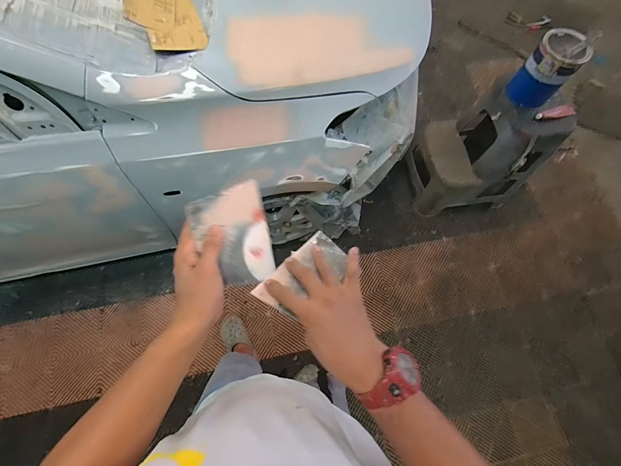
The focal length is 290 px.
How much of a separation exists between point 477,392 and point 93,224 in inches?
66.13

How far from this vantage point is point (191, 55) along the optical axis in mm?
766

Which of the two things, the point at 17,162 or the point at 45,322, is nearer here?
the point at 17,162

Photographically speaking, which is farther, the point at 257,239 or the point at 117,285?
the point at 117,285

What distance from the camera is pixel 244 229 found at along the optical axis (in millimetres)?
420

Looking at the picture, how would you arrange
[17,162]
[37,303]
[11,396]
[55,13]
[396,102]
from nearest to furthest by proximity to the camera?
[55,13], [17,162], [396,102], [11,396], [37,303]

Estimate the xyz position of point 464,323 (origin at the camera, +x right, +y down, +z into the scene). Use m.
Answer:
(0.768, 0.452, 1.469)

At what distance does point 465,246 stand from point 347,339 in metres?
1.53

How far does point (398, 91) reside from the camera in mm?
1130

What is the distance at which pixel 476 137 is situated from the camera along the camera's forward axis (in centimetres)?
160.3

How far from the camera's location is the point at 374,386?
0.34 meters

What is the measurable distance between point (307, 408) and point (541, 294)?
5.436ft

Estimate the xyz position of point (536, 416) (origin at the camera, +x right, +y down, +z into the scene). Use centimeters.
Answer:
(102.3, 82.8, 133.1)

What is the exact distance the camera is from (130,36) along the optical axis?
2.394ft

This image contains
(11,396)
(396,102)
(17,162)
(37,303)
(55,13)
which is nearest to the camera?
(55,13)

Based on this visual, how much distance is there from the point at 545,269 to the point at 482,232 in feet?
1.30

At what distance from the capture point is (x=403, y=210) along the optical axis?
5.412ft

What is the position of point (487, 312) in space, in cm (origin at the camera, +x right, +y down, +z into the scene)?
(90.1, 40.2, 149.5)

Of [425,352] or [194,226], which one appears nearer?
[194,226]

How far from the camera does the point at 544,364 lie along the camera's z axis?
1.44m

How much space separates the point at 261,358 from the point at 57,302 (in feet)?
3.61

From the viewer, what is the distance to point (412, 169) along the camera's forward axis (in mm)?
1641

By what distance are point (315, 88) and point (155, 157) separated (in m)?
0.48
